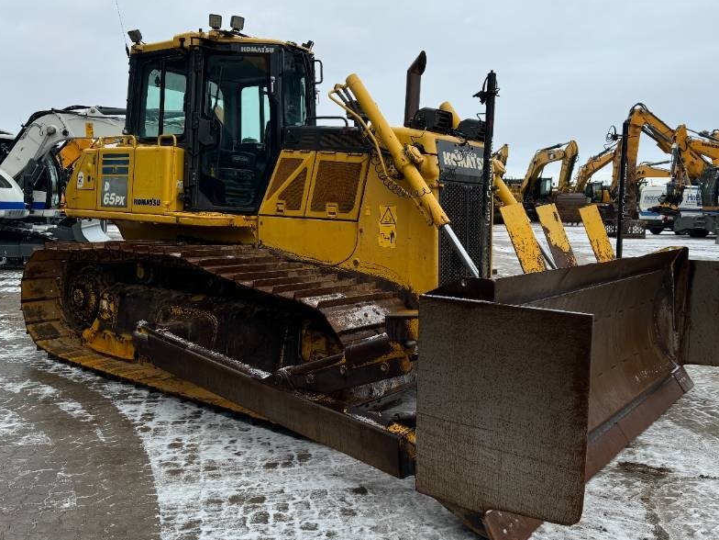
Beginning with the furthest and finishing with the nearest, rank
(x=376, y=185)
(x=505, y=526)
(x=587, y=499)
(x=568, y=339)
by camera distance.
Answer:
(x=376, y=185) > (x=587, y=499) > (x=505, y=526) > (x=568, y=339)

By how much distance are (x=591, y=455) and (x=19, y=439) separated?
132 inches

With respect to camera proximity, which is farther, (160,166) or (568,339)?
(160,166)

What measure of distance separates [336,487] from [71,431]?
1.90m

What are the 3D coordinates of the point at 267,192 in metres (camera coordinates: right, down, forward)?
(-0.71, -0.60, 5.00)

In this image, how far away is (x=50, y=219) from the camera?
50.2 feet

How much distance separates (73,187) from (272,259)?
2.78 m

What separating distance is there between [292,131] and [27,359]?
3.24 metres

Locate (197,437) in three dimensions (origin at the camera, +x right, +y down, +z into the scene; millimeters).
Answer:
(-1010, 1046, 4031)

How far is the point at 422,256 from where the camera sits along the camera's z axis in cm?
429

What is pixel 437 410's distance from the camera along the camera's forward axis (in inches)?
99.8

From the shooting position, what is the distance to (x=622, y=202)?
200 inches

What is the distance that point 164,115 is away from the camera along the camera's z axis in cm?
557

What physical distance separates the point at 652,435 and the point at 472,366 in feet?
7.56

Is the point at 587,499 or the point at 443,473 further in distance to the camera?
the point at 587,499

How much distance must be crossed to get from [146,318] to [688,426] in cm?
413

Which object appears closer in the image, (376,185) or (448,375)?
(448,375)

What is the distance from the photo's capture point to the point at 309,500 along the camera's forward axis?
10.5 feet

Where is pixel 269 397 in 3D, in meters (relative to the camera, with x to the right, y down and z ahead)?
(-0.51, 0.72, 3.65)

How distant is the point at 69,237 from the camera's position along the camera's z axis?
14.0 meters

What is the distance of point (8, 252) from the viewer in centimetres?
1321

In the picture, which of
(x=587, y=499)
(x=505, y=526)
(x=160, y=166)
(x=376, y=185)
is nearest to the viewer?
(x=505, y=526)

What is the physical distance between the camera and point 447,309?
2.47m
